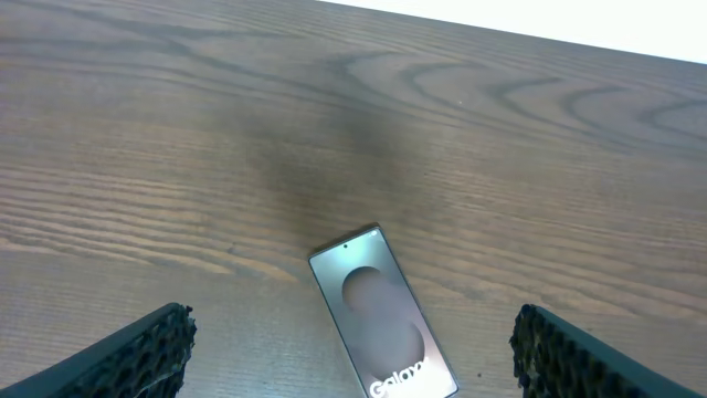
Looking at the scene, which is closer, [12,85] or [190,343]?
[190,343]

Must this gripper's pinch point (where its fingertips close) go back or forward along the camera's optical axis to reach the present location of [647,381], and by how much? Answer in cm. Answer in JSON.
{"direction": "back", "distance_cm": 3.5}

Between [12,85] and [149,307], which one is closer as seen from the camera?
[149,307]

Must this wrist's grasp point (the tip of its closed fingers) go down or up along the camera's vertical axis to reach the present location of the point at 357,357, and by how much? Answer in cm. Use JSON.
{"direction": "down", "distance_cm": 10.5}

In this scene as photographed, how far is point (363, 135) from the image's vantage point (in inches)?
15.71

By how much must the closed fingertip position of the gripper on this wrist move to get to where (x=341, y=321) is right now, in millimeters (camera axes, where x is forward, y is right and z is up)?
(227, -12, -76)

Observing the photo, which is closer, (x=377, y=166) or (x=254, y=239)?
(x=254, y=239)

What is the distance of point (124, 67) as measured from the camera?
0.40m

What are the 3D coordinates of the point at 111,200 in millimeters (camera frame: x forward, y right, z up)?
(344, -238, -1)

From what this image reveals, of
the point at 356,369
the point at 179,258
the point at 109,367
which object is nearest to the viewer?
the point at 109,367

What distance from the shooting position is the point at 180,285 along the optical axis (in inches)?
12.81

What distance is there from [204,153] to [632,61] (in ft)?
1.85

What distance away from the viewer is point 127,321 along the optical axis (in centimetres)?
31.0

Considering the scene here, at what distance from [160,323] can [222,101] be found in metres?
0.36

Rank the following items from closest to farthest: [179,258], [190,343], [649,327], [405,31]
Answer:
[190,343], [179,258], [649,327], [405,31]

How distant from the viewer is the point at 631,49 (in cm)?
48.8

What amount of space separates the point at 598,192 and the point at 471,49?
23.2cm

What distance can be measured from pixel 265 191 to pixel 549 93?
1.207ft

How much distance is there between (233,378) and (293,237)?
13.3cm

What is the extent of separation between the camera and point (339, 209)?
0.37 meters

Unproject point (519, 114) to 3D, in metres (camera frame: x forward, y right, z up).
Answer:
(0.432, 0.197, 0.102)

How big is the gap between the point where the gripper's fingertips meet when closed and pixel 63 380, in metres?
0.06

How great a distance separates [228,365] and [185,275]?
89 millimetres

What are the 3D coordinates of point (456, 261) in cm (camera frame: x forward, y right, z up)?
(36.1, 10.1, -6.3)

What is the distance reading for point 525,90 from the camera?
0.45 meters

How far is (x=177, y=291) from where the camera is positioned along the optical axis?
32.3cm

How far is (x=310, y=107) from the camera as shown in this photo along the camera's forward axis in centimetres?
40.4
